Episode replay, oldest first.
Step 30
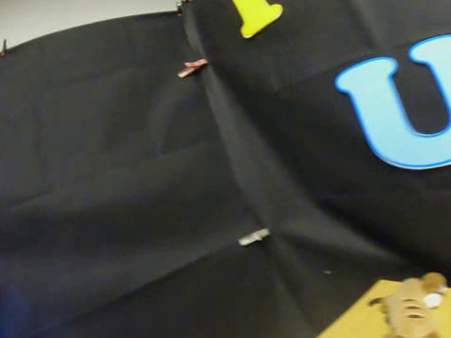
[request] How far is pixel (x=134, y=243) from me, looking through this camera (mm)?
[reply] approximately 890 mm
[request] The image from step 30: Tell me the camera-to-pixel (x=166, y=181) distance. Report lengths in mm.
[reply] approximately 998 mm
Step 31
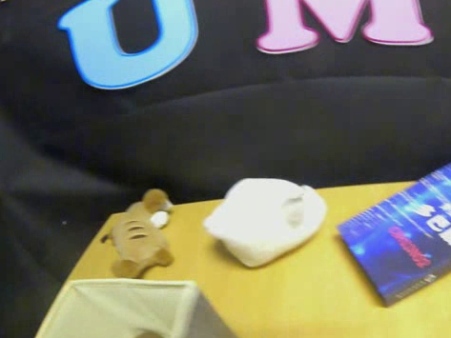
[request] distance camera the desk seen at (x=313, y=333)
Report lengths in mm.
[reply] approximately 332 mm
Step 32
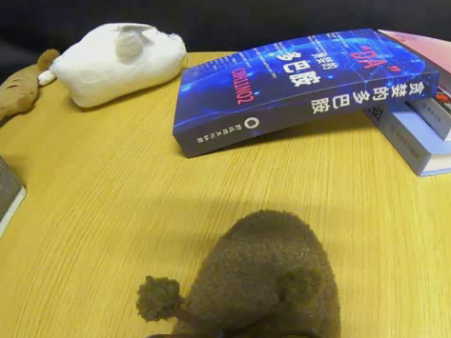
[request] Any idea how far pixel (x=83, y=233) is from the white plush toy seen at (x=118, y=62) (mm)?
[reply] approximately 258 mm
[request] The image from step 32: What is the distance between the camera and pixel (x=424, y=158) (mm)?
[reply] approximately 254 mm
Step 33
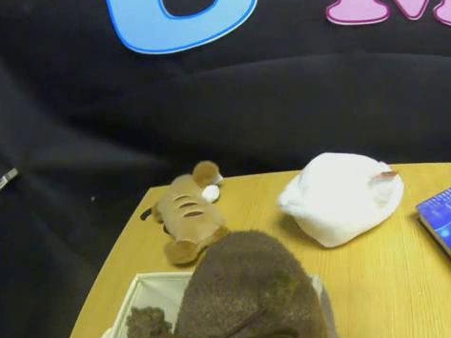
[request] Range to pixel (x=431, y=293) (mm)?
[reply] approximately 309 mm
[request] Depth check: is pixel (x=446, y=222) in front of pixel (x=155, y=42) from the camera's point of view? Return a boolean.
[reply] true
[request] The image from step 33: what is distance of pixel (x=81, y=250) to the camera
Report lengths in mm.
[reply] approximately 889 mm
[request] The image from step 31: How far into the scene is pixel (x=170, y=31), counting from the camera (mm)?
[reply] approximately 602 mm
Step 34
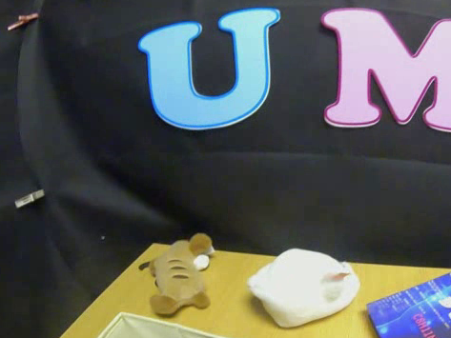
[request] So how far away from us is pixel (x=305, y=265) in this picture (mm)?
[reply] approximately 478 mm
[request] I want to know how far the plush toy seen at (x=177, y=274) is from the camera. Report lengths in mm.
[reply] approximately 598 mm
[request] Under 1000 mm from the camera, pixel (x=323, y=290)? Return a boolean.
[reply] true
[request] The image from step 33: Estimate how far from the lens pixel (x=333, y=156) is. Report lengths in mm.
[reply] approximately 443 mm
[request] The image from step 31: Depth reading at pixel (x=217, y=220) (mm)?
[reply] approximately 482 mm
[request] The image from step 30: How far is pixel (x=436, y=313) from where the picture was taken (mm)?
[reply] approximately 476 mm
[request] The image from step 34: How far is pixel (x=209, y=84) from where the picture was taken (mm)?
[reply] approximately 698 mm
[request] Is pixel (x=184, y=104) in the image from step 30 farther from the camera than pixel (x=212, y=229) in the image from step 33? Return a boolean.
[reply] true
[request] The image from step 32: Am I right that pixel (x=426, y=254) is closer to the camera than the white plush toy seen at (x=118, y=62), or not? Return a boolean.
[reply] true
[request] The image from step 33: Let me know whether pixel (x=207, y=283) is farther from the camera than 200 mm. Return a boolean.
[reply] false
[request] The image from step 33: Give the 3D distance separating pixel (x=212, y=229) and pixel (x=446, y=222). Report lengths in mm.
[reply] approximately 366 mm
